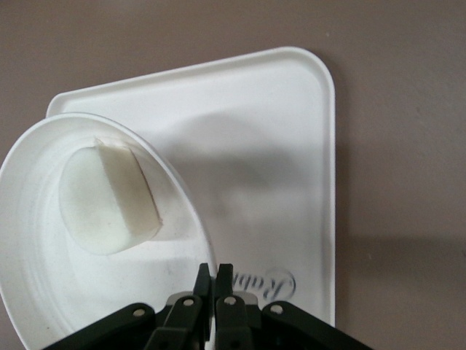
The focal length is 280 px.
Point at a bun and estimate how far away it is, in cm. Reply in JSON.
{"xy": [110, 196], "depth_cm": 17.2}
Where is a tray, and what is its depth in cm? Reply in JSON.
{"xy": [277, 131], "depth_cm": 20.4}
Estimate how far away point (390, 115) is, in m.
0.173
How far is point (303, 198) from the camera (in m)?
0.199
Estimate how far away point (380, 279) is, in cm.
18.4
